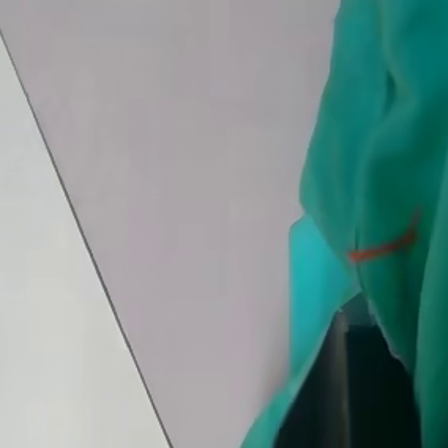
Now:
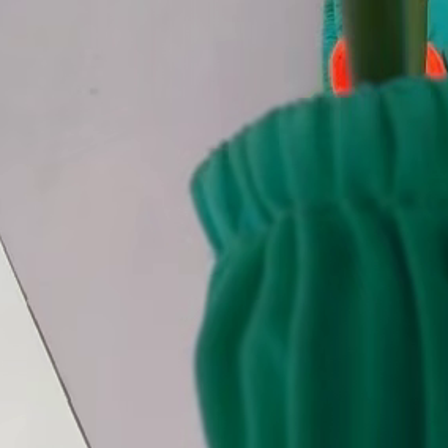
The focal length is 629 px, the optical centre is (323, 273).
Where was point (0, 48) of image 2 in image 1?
out of view
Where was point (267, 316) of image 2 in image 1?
moved
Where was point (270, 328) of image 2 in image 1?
moved
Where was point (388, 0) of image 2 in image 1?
moved
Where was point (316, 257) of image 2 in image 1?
moved
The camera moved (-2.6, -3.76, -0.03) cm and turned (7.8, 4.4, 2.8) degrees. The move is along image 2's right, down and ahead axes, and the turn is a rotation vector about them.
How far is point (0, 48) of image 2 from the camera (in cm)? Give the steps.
Same point in image 1: out of view, so can't triangulate
Estimated depth ≈ 30.6 cm
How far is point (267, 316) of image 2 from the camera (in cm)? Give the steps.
Same point in image 1: it moved, so can't triangulate
Estimated depth ≈ 7.2 cm
